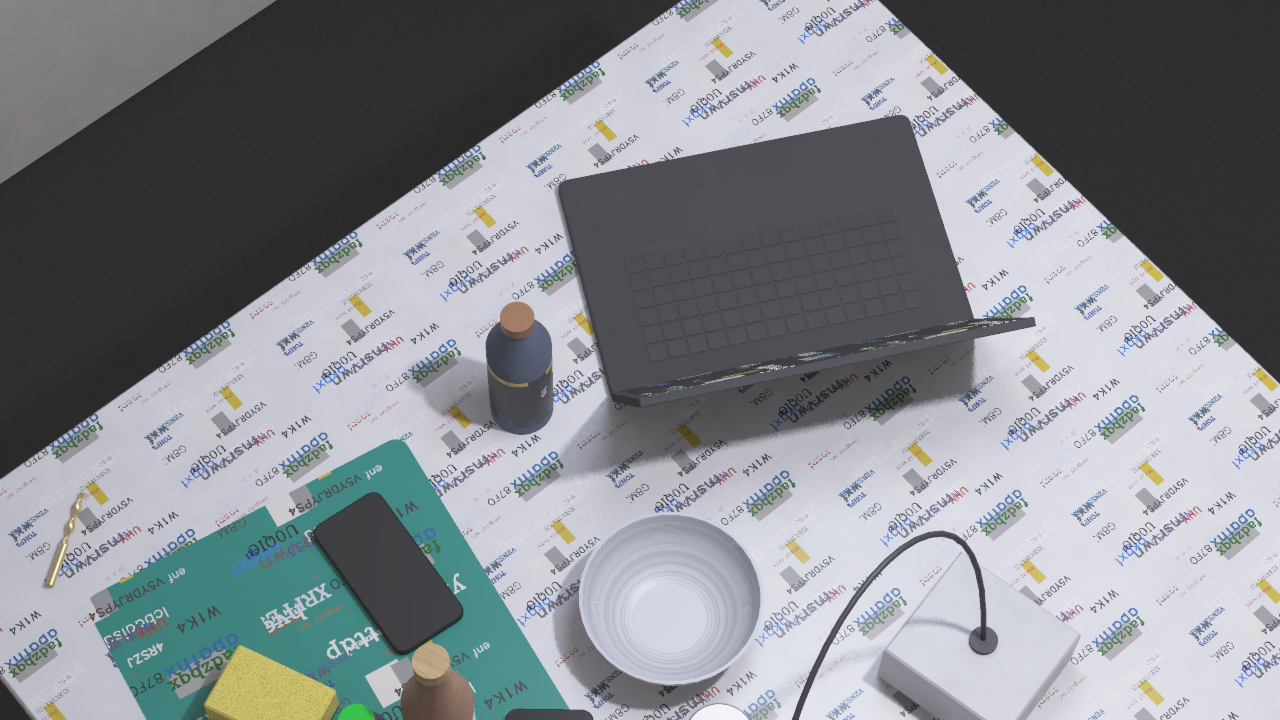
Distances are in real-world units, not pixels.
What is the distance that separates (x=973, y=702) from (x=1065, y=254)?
49.4cm

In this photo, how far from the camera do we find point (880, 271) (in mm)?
2631

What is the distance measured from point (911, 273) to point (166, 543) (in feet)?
2.418

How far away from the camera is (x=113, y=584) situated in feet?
8.171

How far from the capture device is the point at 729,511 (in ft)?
8.307

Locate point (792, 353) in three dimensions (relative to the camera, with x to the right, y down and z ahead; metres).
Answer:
(0.142, -0.006, 2.592)

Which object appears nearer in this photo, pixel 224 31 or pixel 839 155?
pixel 839 155

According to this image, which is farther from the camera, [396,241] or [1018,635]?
[396,241]

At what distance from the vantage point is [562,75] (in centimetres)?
376.4

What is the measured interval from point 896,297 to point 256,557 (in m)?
0.642

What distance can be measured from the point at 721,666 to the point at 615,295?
1.282 feet

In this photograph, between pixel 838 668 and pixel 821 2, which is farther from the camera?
pixel 821 2

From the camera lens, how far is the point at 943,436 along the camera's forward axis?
2.569 meters

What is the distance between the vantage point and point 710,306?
261.1 cm

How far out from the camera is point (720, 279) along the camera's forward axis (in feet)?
8.610

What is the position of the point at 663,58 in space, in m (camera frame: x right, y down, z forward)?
(0.023, -0.298, 2.749)

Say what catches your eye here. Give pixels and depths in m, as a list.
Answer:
- bottle (520,371): 2.449 m

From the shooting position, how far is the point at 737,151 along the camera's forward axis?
105.85 inches
